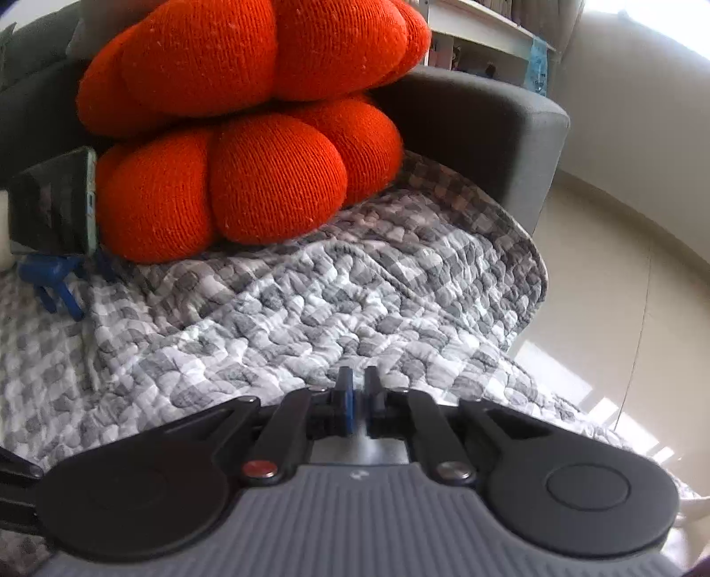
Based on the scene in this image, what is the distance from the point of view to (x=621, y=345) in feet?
2.285

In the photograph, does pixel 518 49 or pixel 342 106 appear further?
pixel 518 49

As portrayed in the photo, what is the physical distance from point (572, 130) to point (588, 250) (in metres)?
0.726

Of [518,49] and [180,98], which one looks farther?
[518,49]

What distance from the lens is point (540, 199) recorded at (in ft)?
1.259

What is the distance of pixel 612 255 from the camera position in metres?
1.008

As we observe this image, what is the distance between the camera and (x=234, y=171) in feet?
0.694

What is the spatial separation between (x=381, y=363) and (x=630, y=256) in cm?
140.6

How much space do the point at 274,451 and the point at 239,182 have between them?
197mm

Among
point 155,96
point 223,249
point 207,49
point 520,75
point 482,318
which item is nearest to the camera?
point 207,49

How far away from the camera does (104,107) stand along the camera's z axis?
17.3 cm

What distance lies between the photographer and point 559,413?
164 millimetres

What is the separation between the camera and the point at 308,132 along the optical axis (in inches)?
9.28

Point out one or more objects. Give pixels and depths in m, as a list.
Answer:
- orange cushion (249, 133): 0.224 m

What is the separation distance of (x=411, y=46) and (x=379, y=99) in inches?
4.62

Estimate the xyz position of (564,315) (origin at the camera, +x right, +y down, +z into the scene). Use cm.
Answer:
(56.7, 5.8, 78.0)

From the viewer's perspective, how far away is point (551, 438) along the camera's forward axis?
5.9 centimetres

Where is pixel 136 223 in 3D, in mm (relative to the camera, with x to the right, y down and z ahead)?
(-162, -52, 199)
